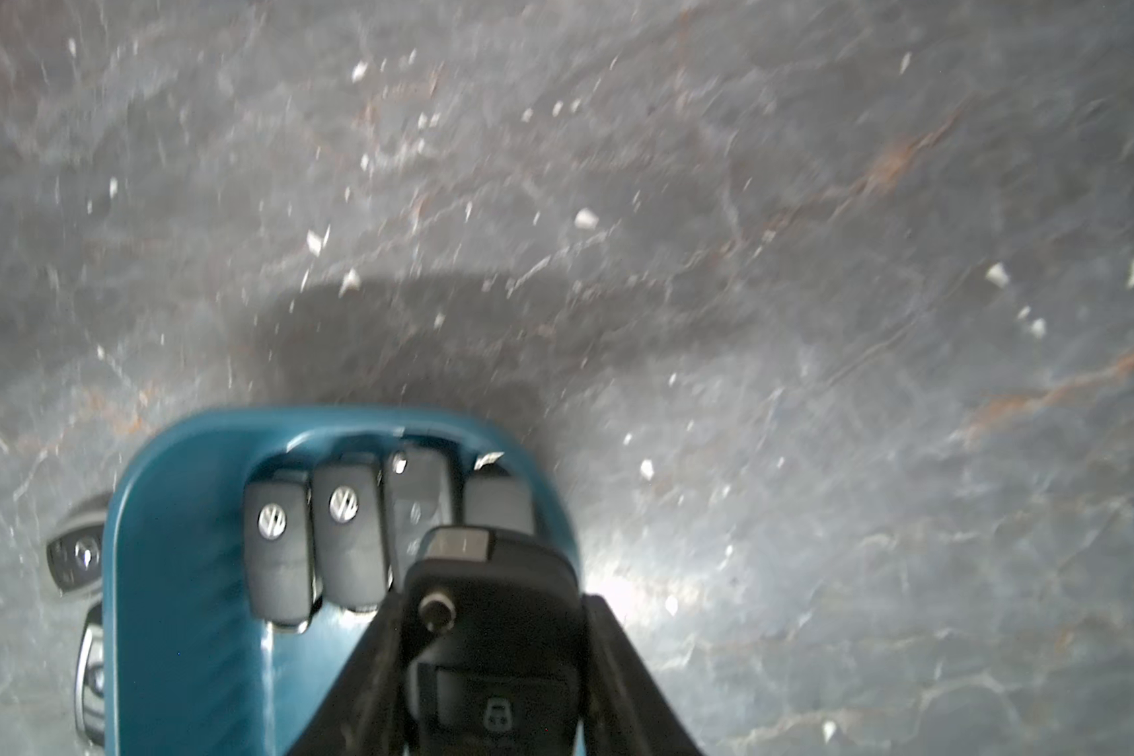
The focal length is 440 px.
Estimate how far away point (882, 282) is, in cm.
18.0
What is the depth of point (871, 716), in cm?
18.7
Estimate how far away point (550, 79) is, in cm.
19.3
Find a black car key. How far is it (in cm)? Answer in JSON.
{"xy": [342, 484], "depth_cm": 19.4}
